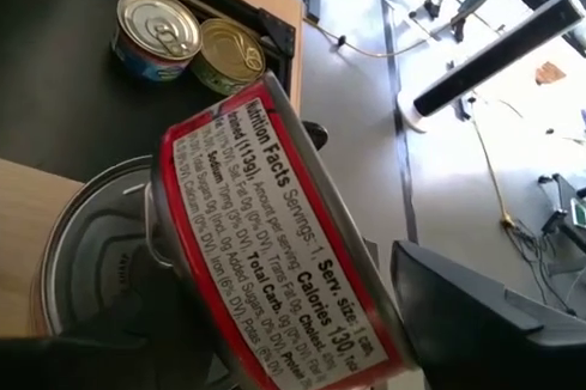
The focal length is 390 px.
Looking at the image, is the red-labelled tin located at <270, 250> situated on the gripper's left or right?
Left

